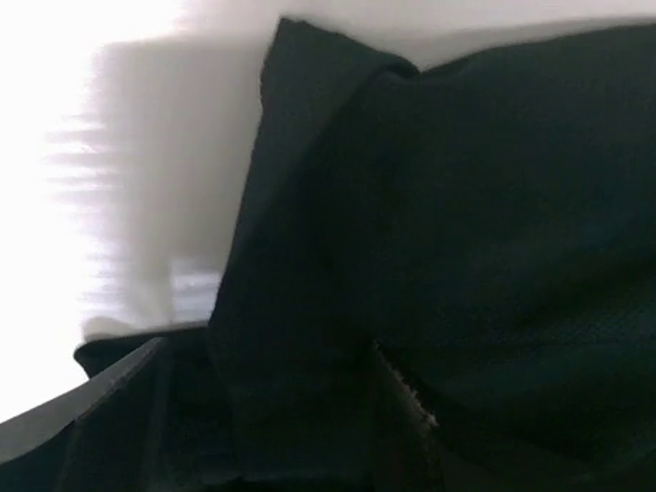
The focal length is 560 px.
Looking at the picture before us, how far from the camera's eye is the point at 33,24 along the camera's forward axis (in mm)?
113

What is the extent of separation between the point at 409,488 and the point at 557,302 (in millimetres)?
74

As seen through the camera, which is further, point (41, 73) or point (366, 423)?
point (366, 423)

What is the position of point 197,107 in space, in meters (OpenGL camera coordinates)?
(-0.029, 0.031, -0.126)

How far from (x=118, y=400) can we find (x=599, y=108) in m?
0.118

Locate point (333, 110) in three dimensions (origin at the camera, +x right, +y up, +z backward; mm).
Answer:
(1, 28, -119)

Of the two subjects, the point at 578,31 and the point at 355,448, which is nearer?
the point at 578,31

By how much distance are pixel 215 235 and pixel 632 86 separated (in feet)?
0.328

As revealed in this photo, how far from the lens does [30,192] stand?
128mm

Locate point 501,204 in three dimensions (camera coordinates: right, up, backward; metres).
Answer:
(0.040, 0.009, -0.132)

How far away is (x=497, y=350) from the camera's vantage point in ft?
0.472

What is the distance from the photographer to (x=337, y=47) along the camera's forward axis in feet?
0.385

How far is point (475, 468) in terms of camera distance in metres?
0.066

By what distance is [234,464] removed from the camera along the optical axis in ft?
0.499

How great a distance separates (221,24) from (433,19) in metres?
0.045

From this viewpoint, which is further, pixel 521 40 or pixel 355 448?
pixel 355 448

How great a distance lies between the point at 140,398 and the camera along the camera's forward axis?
0.377 ft

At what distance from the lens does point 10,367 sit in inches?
5.93

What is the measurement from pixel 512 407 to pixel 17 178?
0.453 feet

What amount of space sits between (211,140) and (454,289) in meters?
0.068

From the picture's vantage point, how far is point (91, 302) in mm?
145
